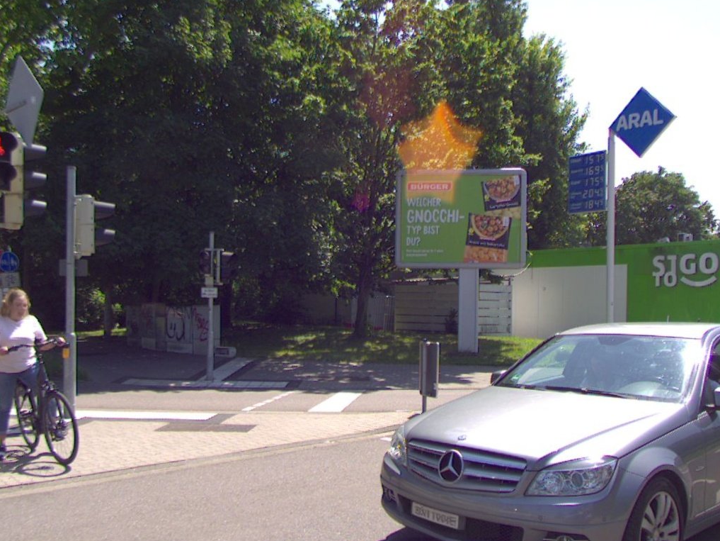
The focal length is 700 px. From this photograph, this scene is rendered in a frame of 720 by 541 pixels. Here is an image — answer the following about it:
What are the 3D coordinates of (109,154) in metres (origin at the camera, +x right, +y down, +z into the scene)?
(-7.24, -3.22, 20.17)

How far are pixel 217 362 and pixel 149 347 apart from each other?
4.75 m

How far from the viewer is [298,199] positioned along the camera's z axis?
2061 cm

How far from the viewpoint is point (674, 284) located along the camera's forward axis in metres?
24.6

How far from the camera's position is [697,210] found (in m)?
70.3

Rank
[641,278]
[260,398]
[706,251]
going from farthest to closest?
1. [641,278]
2. [706,251]
3. [260,398]

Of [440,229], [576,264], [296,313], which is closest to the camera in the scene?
[440,229]

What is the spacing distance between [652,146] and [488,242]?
5924mm

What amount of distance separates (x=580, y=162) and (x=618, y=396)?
790 inches

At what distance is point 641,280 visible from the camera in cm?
2554

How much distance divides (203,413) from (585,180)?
17.0 metres

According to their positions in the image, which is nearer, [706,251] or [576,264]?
[706,251]

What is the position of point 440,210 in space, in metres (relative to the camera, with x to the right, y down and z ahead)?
(2.39, -1.72, 21.28)

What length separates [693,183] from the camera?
7480cm

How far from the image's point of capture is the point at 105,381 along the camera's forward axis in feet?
53.2

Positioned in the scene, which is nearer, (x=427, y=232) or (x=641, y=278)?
(x=427, y=232)

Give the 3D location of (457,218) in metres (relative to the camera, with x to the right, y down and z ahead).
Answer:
(2.89, -1.47, 21.22)

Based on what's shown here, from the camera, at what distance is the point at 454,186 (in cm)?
2127

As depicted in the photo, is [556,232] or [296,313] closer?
[296,313]

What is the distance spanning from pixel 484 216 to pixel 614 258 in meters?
4.69

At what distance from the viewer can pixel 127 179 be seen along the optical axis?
933 inches

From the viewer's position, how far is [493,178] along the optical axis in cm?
2118

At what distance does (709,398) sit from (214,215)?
16630 millimetres
